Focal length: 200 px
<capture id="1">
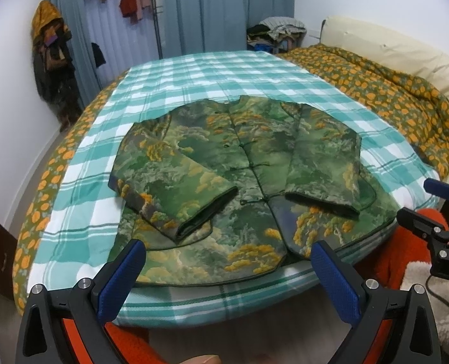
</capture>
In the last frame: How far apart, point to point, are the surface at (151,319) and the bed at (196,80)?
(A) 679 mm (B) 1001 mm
(B) 1001 mm
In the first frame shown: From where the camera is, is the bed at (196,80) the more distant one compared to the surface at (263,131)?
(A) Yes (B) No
(A) Yes
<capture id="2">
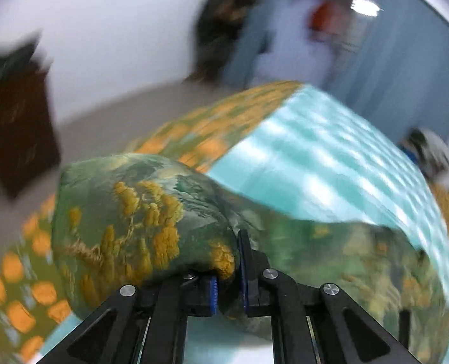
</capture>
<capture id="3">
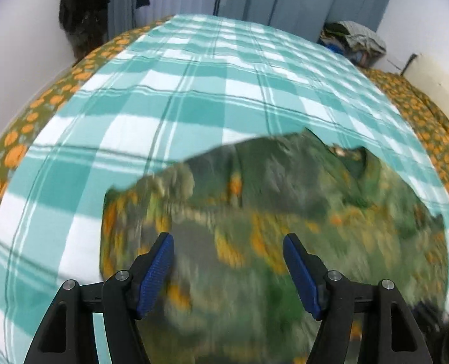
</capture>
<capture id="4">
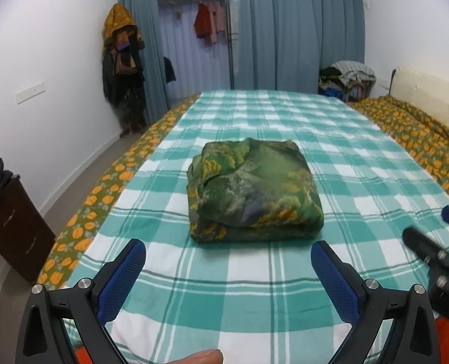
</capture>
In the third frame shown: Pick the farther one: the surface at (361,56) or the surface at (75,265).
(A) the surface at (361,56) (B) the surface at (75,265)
(A) the surface at (361,56)
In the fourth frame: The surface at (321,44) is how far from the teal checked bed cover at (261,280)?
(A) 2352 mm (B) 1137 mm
(A) 2352 mm
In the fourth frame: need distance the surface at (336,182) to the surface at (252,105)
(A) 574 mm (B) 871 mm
(B) 871 mm
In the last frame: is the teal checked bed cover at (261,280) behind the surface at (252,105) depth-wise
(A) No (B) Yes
(A) No
